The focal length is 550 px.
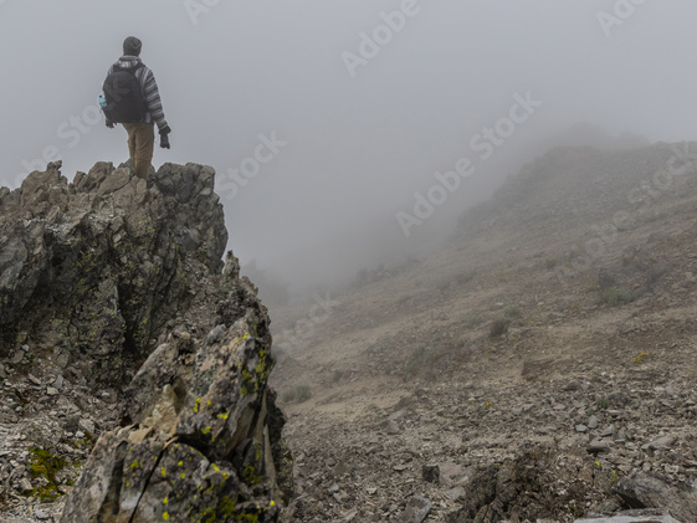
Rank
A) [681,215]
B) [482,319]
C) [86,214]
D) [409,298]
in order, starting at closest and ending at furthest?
1. [86,214]
2. [482,319]
3. [681,215]
4. [409,298]

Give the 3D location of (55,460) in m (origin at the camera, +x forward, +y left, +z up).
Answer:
(10.38, 5.43, -3.62)

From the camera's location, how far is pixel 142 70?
1361cm

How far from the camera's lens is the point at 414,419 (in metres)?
17.6

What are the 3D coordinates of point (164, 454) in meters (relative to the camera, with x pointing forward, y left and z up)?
(6.34, 2.07, -2.12)

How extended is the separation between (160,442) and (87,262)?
351 inches

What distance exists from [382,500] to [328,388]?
13.8m

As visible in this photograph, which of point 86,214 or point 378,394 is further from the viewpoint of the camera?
point 378,394

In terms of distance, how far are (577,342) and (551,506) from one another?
38.4 ft

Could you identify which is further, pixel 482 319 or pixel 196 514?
pixel 482 319

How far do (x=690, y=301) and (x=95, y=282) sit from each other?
20.1 m

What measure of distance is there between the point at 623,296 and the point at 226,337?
20198 mm

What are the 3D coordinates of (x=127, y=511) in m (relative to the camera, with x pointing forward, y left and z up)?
(6.03, 2.35, -2.60)

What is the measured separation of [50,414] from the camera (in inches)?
451

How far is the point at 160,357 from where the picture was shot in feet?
27.8

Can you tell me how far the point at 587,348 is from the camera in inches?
771

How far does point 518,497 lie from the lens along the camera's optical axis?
10.3 m

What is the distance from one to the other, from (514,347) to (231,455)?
1705 centimetres

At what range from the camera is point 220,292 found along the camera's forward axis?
16.6 metres

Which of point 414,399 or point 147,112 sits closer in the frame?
point 147,112

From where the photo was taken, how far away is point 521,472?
10829 millimetres

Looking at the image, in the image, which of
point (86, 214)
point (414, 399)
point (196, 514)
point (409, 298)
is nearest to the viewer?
point (196, 514)

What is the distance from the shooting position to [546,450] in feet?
39.2
